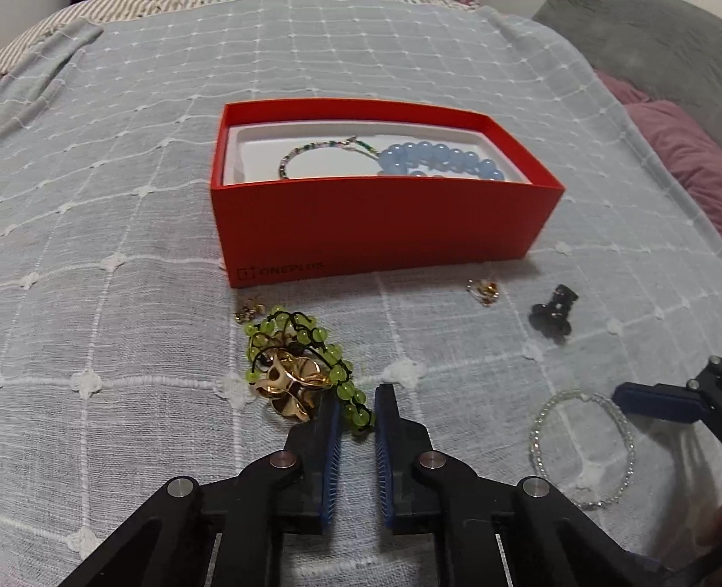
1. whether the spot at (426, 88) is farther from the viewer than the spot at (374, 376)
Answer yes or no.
yes
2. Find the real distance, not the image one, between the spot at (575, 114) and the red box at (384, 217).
0.569 m
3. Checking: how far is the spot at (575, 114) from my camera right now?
0.426 m
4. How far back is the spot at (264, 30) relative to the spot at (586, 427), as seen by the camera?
0.381 m
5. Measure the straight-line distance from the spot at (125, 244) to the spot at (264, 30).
0.670 m
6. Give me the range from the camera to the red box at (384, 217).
0.137 m
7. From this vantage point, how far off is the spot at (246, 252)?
0.132 m
